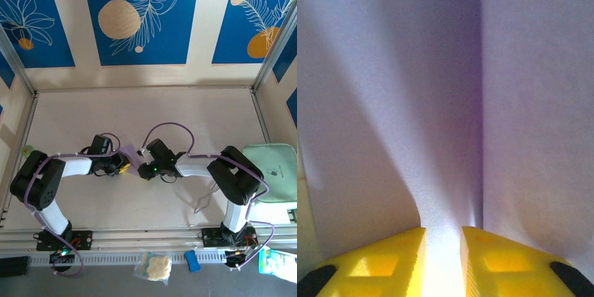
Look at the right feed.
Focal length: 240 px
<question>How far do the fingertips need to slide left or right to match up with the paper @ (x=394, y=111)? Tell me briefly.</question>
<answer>1.3 centimetres to the left.</answer>
